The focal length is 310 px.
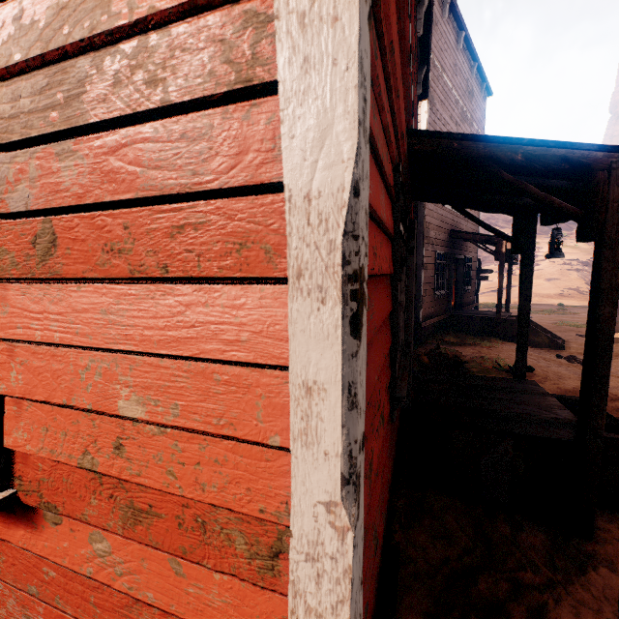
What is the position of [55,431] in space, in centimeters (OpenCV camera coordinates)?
(-89, 43, 109)

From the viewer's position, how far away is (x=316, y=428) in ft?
2.39

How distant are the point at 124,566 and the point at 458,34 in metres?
15.7

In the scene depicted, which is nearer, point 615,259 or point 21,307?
point 21,307

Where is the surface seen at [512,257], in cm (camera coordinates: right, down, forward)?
(787, -201, 1202)

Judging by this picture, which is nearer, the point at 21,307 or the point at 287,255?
the point at 287,255

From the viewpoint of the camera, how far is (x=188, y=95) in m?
0.75

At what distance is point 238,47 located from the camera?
0.71 m

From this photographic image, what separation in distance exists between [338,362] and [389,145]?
130cm

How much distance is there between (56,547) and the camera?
1.16 m

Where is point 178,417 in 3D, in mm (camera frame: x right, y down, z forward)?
(-374, 308, 884)

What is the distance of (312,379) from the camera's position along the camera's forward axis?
2.35ft

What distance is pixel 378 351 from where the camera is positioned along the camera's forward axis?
4.44 feet

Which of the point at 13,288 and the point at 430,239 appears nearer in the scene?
the point at 13,288

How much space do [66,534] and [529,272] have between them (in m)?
5.89

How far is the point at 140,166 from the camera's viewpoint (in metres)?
0.83

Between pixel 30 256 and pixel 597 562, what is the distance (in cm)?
471

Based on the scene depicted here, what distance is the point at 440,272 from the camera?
11453 mm

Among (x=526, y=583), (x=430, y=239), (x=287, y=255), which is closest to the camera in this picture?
(x=287, y=255)

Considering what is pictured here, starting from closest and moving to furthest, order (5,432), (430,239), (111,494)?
1. (111,494)
2. (5,432)
3. (430,239)

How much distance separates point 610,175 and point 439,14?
34.5 ft

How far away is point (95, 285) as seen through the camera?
957 millimetres

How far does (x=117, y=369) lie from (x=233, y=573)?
2.24 feet
